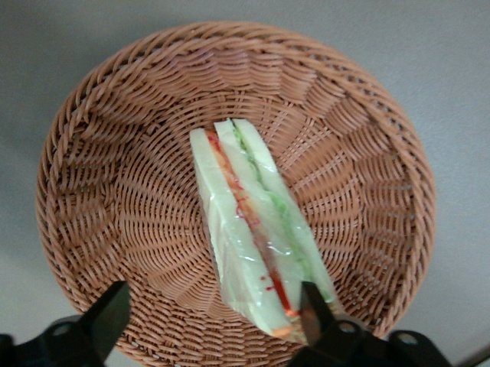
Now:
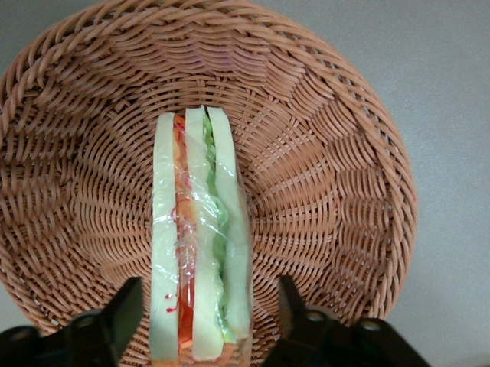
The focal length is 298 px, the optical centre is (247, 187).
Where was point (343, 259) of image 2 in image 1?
[371, 241]
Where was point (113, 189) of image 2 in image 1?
[153, 204]
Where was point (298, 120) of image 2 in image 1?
[314, 119]
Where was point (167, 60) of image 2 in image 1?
[190, 83]
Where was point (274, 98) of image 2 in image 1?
[289, 102]
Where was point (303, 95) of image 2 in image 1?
[316, 97]
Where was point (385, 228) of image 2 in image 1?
[407, 206]
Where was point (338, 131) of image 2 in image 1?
[351, 124]
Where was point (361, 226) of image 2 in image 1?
[384, 208]
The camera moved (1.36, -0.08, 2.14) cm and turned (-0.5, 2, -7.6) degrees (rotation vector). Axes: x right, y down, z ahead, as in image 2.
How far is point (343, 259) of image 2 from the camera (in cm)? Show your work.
Same point in image 1: (371, 241)
Lens distortion: small
Corrected for the turn = (371, 241) rotated by (0.5, -2, 7.6) degrees = (351, 253)
Parallax in x = 351 − 343 = 8 px, too small to triangulate
Estimated depth ≈ 22.8 cm
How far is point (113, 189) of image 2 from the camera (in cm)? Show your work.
Same point in image 1: (153, 204)
Lens distortion: small
Corrected for the turn = (153, 204) rotated by (0.5, -2, 7.6) degrees = (140, 188)
Parallax in x = 140 − 113 = 27 px
Pixels from centre = 140 − 247 = -107 px
Depth = (focal length × move right − pixels from centre × move ahead) / parallax = (298 × 1.36 − (-107) × 2.14) / 27 = (405.28 − (-228.98)) / 27 = 634.26 / 27 = 23.5 cm
